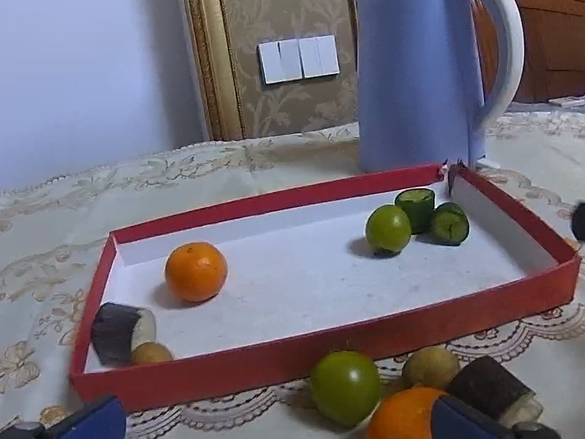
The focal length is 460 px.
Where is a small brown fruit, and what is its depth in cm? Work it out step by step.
Location: (151, 354)
Endpoints: (132, 355), (170, 351)
Apparent size = sqrt((170 - 132)**2 + (355 - 351)**2) = 38 px
Actual size ~ 2.2 cm
Depth = focal length * actual size / apparent size = 460 * 2.2 / 38 = 26.6 cm
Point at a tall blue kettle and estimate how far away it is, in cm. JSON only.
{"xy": [417, 73], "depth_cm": 41.4}
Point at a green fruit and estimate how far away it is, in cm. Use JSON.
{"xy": [388, 230], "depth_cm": 33.3}
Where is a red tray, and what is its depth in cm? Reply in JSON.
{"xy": [324, 346], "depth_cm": 23.6}
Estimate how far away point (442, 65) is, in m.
0.41
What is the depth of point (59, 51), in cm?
82.7
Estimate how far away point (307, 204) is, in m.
0.40
